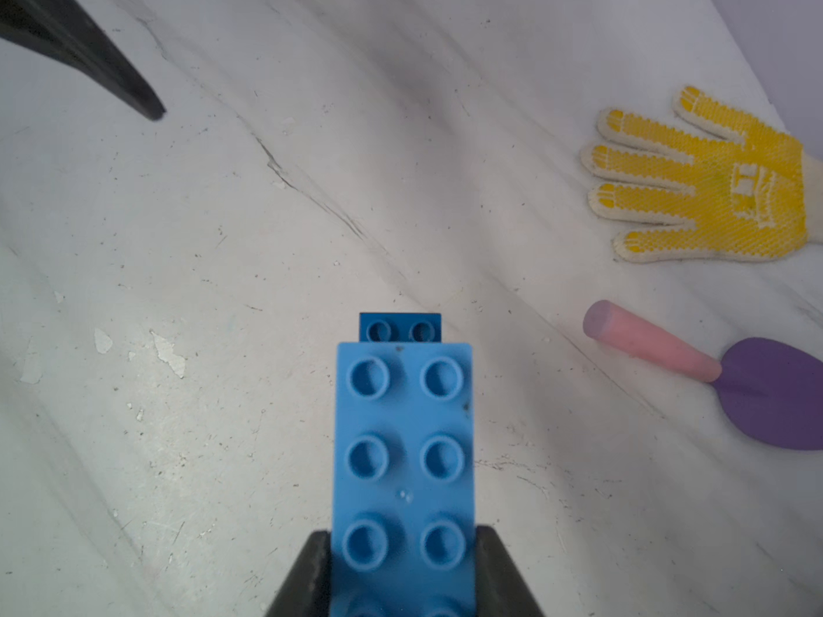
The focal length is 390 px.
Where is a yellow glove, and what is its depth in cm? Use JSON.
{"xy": [745, 198], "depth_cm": 32.1}
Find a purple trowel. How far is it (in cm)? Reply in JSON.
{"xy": [787, 400], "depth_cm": 27.9}
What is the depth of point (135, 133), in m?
0.312
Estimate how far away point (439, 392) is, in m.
0.092
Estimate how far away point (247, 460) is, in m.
0.262
